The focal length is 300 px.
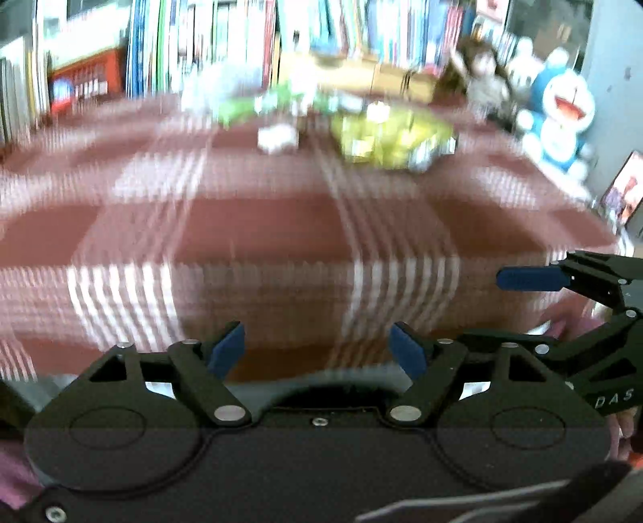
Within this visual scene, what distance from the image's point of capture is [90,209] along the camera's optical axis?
0.21m

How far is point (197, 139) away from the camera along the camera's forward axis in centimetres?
32.2

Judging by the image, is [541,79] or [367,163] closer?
[367,163]

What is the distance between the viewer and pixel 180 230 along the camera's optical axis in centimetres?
20.4

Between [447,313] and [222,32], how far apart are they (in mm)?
742

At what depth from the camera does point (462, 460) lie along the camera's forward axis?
4.2 centimetres

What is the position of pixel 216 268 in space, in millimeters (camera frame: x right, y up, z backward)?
(-66, -9, -184)

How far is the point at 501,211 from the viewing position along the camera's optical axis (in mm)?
283

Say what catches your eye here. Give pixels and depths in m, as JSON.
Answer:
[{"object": "checked tabletop", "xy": [281, 225], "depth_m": 0.221}, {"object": "green packet", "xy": [257, 106], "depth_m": 0.377}, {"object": "yellow wrapper", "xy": [392, 138], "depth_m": 0.311}, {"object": "white scrap", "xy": [277, 136], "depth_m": 0.319}]

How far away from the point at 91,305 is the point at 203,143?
8.93 inches

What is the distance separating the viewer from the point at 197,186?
0.817 feet

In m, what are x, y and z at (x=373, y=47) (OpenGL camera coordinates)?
(0.137, 0.526, -0.627)

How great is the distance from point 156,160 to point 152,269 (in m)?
0.17

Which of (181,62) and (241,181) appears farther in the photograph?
(181,62)

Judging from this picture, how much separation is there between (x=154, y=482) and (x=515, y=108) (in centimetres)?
80.0

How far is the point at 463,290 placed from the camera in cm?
22.7

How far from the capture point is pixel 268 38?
0.55 m

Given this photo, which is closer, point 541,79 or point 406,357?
point 406,357
